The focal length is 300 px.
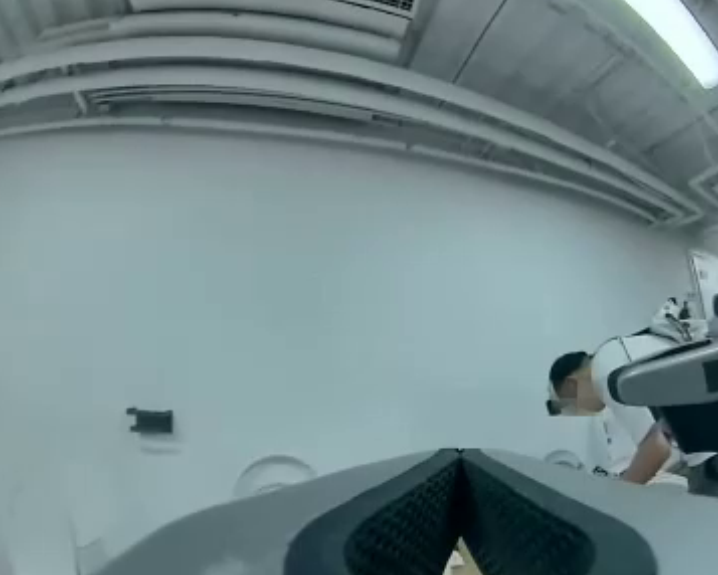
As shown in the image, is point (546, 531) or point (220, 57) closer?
point (546, 531)

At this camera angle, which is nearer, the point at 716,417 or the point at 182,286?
the point at 716,417

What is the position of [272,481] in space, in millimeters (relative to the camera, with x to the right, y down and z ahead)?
(-330, 656, 971)

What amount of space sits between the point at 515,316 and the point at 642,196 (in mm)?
1584

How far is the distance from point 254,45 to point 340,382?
4.858ft

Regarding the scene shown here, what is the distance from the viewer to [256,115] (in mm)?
1579

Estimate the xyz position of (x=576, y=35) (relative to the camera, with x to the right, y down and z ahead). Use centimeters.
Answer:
(100.3, -135.5, 104.4)

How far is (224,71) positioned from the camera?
1248mm

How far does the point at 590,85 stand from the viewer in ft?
4.245

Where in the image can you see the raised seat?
(276, 481)

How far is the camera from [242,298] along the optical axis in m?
1.365

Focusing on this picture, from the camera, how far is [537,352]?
4.895 ft

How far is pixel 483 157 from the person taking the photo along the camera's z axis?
167.5 centimetres

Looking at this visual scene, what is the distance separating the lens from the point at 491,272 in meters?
1.595

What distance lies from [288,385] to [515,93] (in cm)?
203.7

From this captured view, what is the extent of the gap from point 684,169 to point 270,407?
3.538 metres

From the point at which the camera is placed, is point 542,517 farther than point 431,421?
No

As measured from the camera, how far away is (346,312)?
4.642ft
